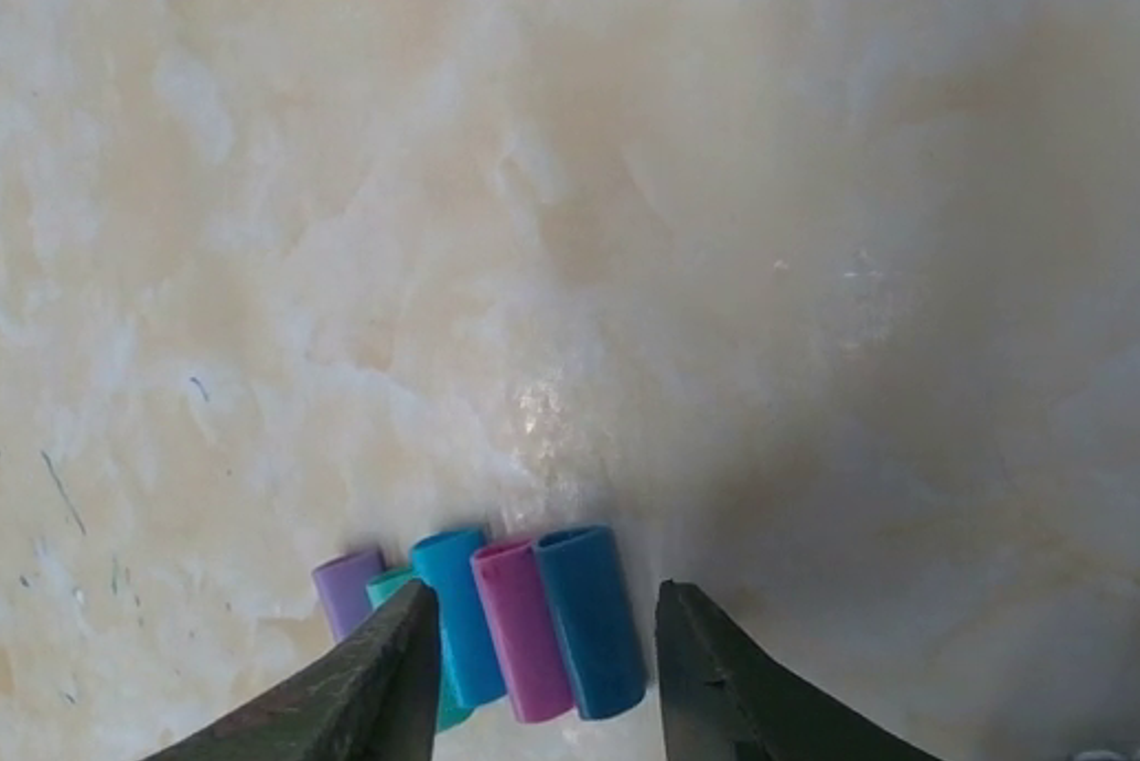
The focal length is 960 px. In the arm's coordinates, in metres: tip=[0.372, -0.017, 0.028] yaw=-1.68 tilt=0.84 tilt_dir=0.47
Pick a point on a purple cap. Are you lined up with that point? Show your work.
Purple cap: at (512, 594)
Going straight down, the gripper lands at: (573, 589)
Offset right in the picture: about -0.010 m
Offset up in the picture: about -0.002 m
Picture right, in the arm's axes = (cos(yaw), sin(yaw)) = (cos(-1.68), sin(-1.68)) = (-0.109, -0.994)
Picture up, in the arm's axes = (-sin(yaw), cos(yaw)) = (0.994, -0.109)
Move = offset right * picture right + offset up * picture up = -0.010 * (-0.109, -0.994) + (-0.002) * (0.994, -0.109) = (-0.001, 0.010) m
Goal = tip + move = (0.372, -0.017) + (-0.001, 0.010) = (0.371, -0.007) m
Distance to move = sqrt((-0.001)^2 + 0.010^2) = 0.010 m
Lined up (within 0.02 m)? 0.010 < 0.02, so yes
